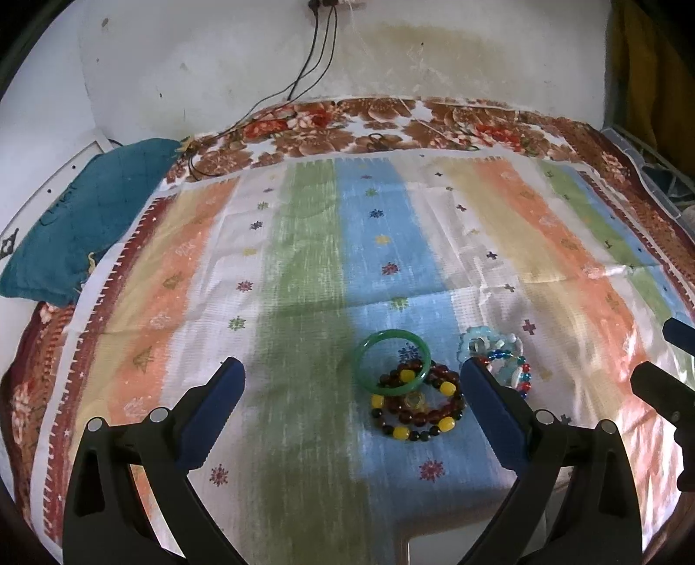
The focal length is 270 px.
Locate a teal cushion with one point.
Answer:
(82, 226)

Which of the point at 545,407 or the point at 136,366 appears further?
the point at 136,366

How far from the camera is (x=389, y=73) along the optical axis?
0.623 m

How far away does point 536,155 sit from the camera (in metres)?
0.565

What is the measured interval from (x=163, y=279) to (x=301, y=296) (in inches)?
9.43

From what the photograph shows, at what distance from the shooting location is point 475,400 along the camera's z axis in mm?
93

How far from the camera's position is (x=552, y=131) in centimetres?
59.9

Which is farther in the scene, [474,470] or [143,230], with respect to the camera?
[143,230]

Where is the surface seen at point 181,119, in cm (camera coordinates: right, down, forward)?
(-58.5, -57.3, 64.1)

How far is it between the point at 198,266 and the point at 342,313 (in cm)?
23.7

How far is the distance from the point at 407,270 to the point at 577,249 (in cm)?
31.8

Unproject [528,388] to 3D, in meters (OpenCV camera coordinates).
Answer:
(0.173, 0.100, 0.207)

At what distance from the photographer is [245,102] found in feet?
2.139

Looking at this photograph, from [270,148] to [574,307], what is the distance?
2.374 feet

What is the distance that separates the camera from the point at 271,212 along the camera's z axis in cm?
42.2

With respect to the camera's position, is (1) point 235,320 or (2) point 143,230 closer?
(1) point 235,320

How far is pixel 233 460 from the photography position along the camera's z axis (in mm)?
184

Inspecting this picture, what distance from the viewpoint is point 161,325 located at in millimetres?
288

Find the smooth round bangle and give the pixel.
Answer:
[393, 358]

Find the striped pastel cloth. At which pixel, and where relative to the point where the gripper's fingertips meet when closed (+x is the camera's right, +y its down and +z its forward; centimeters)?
[303,260], offset (-6.3, -6.9, 21.7)
